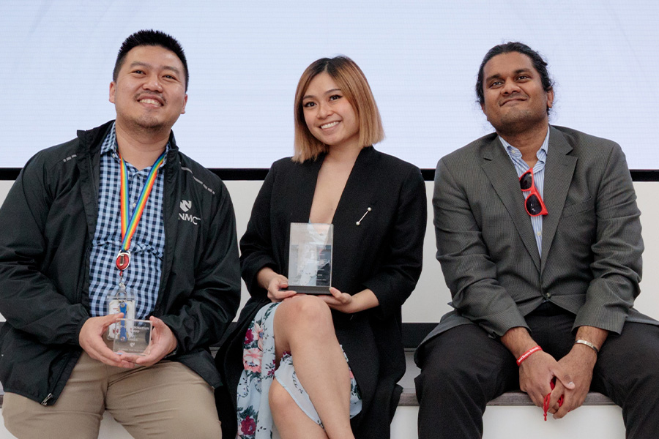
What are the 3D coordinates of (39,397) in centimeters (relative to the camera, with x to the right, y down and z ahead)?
(-85, 52, 193)

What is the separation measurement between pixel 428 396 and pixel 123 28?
2.40 m

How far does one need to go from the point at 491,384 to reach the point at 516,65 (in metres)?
1.25

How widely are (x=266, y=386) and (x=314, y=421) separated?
236 millimetres

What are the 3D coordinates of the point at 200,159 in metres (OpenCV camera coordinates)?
(-0.64, -0.30, 3.28)

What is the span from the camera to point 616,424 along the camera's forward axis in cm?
221

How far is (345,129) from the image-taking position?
2469 millimetres

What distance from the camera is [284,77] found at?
131 inches

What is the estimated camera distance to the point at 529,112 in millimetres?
2514

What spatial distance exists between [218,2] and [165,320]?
74.6 inches

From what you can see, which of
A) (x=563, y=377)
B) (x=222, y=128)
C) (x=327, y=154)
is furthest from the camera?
(x=222, y=128)

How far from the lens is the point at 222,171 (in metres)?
3.27

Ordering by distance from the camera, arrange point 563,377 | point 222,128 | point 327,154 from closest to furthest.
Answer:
point 563,377, point 327,154, point 222,128

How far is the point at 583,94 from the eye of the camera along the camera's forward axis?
3.32 m

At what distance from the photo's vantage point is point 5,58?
3348 millimetres

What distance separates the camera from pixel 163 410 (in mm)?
2010

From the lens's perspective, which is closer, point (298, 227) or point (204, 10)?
point (298, 227)

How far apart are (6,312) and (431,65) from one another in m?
2.26

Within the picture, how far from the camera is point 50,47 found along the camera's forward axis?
335 cm

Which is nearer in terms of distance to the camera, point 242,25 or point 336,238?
point 336,238

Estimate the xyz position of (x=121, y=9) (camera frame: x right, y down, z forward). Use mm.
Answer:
(-1054, -1069, 3354)

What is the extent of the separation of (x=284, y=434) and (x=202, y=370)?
380 mm

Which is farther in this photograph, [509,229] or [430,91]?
[430,91]
